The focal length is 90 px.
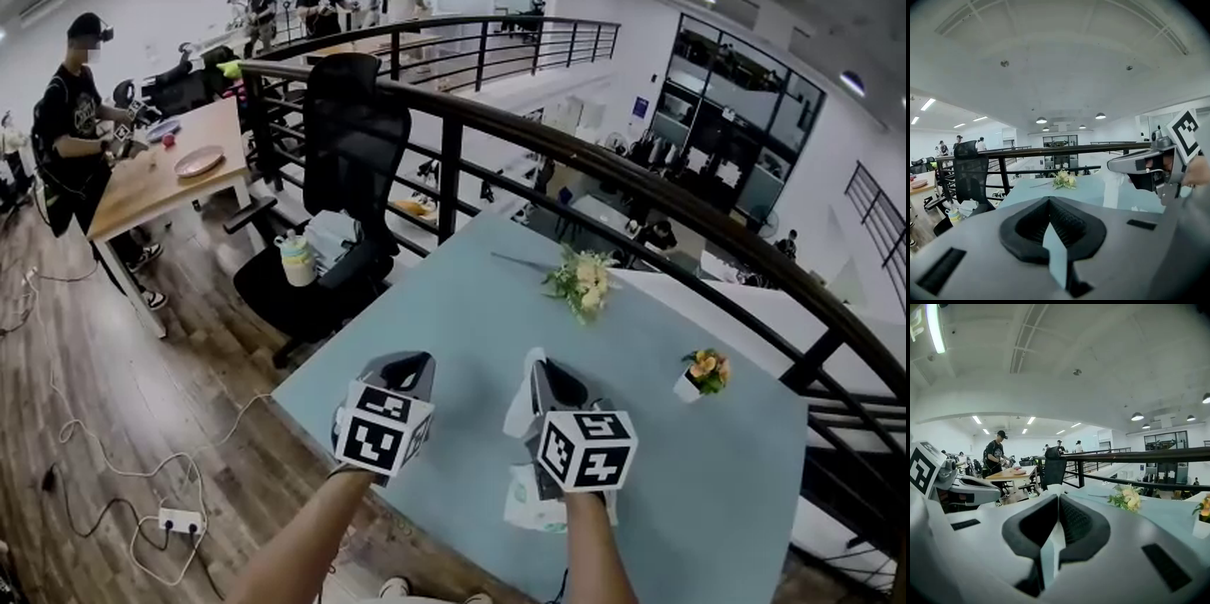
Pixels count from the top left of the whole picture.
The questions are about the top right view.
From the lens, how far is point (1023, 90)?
301.2cm

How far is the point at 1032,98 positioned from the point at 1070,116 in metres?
3.254

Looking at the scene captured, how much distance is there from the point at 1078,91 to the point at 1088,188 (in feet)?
14.006

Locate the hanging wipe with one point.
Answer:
(1115,188)

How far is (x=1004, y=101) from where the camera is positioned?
2.750 m

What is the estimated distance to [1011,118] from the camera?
11.964 ft

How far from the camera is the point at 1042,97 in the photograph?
3774 mm

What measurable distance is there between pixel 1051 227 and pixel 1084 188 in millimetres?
331

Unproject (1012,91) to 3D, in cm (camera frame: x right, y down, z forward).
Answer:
(-185.3, -241.9, 286.7)

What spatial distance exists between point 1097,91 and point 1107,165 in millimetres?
4684

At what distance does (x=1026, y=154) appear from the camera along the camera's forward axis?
805mm

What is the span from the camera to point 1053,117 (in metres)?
6.140

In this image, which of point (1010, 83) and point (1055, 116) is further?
point (1055, 116)

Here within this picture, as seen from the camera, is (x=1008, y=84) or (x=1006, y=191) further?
(x=1008, y=84)

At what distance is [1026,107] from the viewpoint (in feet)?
14.153

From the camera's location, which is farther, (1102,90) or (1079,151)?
(1102,90)

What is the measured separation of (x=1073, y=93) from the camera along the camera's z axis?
3.789 meters

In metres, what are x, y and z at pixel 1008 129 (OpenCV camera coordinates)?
(-3.138, -1.281, 4.832)
